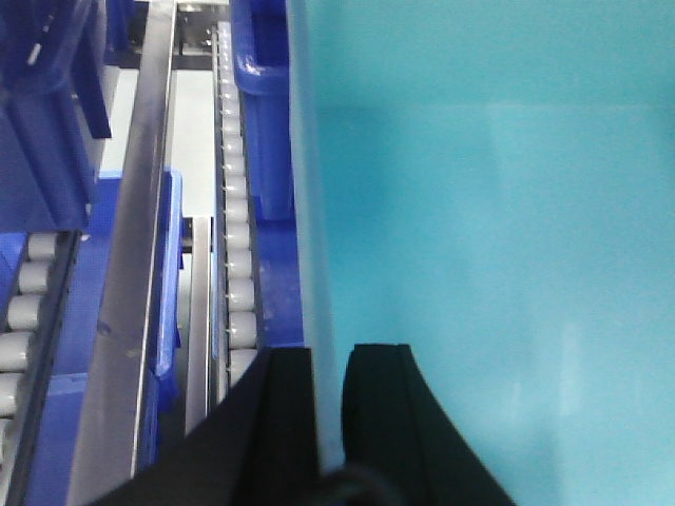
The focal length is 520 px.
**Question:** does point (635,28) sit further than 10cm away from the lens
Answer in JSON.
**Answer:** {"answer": true}

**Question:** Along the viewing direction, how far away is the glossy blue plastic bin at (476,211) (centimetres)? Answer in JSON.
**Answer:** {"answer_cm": 21.3}

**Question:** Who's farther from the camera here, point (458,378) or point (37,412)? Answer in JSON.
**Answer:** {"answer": "point (37,412)"}

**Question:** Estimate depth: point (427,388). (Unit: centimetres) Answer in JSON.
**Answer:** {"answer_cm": 9.6}

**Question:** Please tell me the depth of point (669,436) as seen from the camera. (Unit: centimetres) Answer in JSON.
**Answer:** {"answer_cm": 19.3}

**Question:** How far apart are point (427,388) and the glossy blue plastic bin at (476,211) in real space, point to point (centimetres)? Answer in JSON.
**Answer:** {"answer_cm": 13.0}

